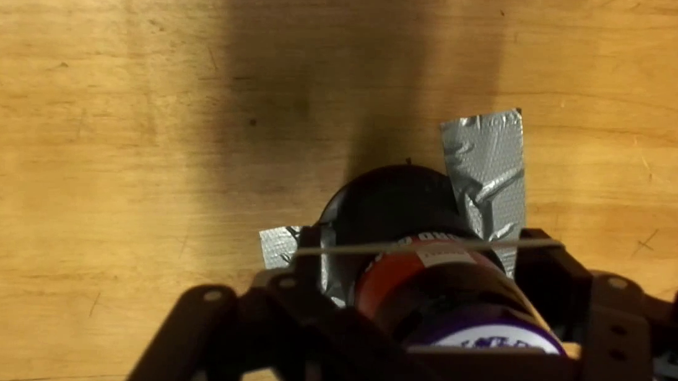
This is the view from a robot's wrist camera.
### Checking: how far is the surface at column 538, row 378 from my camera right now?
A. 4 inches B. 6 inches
A.

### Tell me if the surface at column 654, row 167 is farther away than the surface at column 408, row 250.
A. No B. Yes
B.

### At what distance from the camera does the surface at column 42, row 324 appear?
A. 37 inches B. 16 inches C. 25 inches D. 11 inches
D.

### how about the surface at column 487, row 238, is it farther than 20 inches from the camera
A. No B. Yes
A.

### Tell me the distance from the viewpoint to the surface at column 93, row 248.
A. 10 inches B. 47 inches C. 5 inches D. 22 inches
A.

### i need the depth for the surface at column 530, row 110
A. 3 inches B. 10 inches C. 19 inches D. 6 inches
B.

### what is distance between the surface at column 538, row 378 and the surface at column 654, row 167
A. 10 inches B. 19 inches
A.

